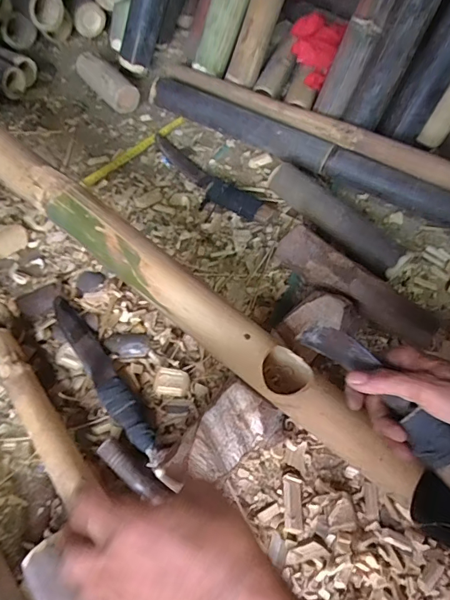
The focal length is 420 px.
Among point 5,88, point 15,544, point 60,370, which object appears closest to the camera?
point 15,544

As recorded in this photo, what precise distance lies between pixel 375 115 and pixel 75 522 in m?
0.786

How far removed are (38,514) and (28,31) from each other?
3.126 ft

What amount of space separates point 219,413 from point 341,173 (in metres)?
0.484

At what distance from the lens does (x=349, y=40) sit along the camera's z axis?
0.767m

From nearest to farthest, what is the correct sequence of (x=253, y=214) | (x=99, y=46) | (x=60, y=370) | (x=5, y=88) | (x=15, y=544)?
1. (x=15, y=544)
2. (x=60, y=370)
3. (x=253, y=214)
4. (x=5, y=88)
5. (x=99, y=46)

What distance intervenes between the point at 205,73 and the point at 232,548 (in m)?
0.849

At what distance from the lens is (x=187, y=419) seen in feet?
1.767

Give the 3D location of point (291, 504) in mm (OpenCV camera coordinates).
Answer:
(77, 237, 489)

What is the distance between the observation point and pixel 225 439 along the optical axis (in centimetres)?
48.4

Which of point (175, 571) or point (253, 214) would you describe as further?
point (253, 214)

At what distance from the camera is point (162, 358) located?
1.890ft

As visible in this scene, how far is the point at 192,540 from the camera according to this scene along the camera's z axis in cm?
27.5

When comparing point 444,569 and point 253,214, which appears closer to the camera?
point 444,569

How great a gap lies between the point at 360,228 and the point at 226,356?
31.5 centimetres

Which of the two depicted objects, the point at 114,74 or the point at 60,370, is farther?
the point at 114,74

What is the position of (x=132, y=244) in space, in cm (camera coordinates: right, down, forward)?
(-11.5, -6.8, 52.2)

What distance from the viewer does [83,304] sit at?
23.98 inches

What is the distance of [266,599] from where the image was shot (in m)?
0.252

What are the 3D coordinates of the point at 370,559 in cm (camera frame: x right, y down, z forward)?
(15.9, 28.3, 45.9)

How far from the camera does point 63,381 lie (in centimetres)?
54.9

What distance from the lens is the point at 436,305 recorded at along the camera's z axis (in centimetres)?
65.2

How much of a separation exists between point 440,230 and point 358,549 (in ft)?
1.700
